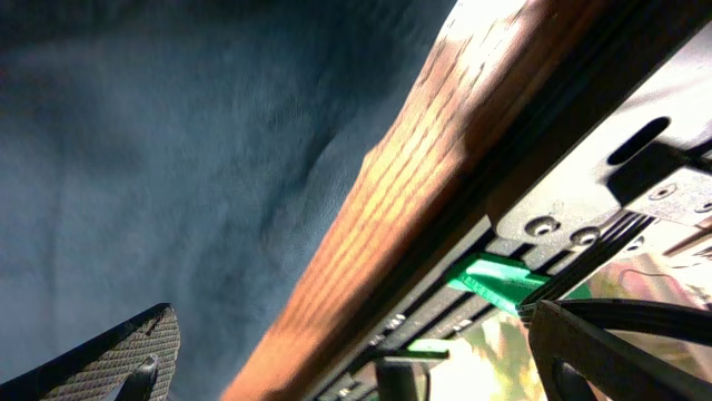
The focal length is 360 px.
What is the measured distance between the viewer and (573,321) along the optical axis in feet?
0.266

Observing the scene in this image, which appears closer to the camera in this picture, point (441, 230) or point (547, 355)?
point (547, 355)

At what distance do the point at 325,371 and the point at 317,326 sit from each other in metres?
0.048

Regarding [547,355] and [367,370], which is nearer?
[547,355]

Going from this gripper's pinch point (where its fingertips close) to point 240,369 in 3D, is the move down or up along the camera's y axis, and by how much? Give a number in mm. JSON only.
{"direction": "down", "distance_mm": 55}

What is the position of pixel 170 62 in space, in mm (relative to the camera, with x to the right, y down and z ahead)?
(-46, -34, 90)

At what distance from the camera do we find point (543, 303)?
0.309 ft

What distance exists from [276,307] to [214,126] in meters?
0.085

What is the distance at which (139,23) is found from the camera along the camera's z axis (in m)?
0.083

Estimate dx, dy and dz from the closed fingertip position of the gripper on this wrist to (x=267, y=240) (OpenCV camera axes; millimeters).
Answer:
(-30, -20, 35)

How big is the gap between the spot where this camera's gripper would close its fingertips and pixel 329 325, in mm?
144

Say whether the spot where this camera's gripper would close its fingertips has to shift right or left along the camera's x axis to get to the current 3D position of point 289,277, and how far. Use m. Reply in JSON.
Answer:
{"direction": "left", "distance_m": 0.024}

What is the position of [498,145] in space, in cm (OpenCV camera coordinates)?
(5.0, -1.8, 12.4)

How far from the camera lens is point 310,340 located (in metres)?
0.246

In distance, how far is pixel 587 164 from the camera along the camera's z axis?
0.094 m

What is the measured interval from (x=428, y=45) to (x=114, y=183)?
106 mm

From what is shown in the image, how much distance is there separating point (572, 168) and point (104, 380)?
116 millimetres

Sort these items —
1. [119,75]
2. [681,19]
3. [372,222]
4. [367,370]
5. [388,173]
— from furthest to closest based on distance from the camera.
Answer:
[367,370] > [372,222] > [388,173] > [119,75] > [681,19]

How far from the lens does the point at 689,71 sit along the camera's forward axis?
2.95 inches

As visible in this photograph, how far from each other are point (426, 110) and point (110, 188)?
4.18 inches

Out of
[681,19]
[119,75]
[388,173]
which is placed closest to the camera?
[681,19]

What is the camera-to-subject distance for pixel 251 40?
8.8 cm

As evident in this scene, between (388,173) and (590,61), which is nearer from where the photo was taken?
(590,61)

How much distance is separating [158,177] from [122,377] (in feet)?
0.209

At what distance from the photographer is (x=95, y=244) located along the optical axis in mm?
138

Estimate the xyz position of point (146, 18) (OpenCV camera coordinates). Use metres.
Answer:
(-0.047, -0.041, 0.082)

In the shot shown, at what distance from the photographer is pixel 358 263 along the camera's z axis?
17.5 centimetres
